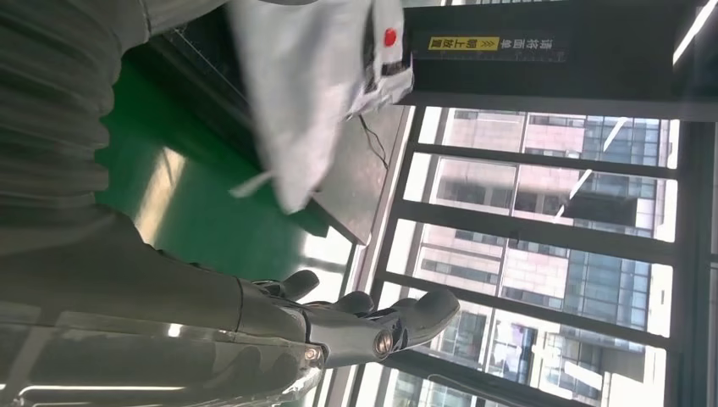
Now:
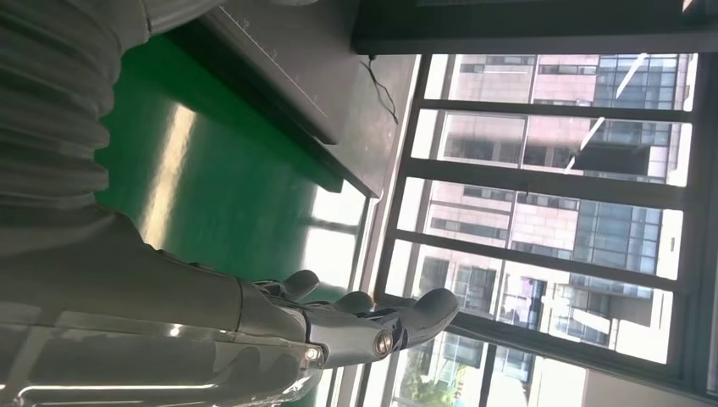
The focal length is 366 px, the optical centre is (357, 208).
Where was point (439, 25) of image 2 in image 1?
[428, 82]
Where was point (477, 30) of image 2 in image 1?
[465, 89]
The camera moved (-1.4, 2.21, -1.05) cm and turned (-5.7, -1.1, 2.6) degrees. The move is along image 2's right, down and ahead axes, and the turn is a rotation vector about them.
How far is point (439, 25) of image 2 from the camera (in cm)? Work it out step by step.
In image 1: (428, 82)
Lens distortion: small
With the camera's turn undone = (428, 82) rotated by (5.7, 1.1, -2.6) degrees = (432, 36)
Parallax in y = 36 - 25 = 11 px
Pixels from centre = 36 - 208 = -172 px
Depth = (focal length × move down - pixels from centre × move ahead) / parallax = (366 × 2.21 - (-172) × (-1.05)) / 11 = (808.86 - 180.6) / 11 = 628.26 / 11 = 57.1 cm
